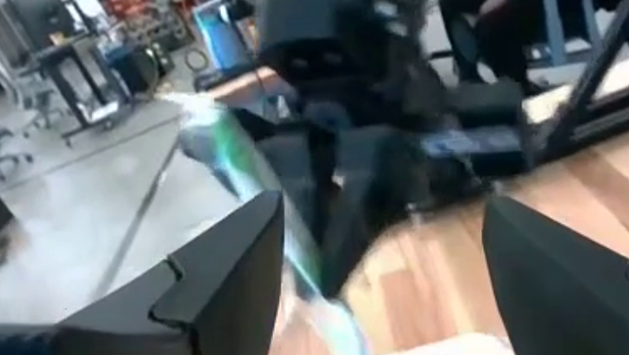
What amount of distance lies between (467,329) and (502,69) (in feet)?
5.628

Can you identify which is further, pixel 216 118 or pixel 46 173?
pixel 46 173

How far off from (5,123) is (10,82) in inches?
16.12

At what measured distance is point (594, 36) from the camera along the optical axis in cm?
190.5

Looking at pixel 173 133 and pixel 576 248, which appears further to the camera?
pixel 173 133

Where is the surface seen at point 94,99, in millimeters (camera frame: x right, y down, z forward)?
(-2296, -821, 5715)

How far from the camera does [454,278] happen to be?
57.4 cm

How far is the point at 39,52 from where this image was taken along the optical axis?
543.5 centimetres

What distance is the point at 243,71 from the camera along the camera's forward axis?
176.4 centimetres

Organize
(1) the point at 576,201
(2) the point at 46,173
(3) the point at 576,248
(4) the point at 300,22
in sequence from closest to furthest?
1. (3) the point at 576,248
2. (4) the point at 300,22
3. (1) the point at 576,201
4. (2) the point at 46,173

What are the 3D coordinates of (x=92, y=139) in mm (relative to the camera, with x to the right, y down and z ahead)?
(-2189, -381, 5442)

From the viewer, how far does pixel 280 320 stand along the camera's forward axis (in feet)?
2.059

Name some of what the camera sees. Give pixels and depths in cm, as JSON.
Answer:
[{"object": "held toothbrush", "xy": [245, 168], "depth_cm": 19.0}]

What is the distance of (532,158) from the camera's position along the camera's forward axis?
251 mm

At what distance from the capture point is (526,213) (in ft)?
0.308

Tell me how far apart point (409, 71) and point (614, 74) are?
0.607 metres

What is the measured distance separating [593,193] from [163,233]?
2.783 m

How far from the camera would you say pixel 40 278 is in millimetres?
3259
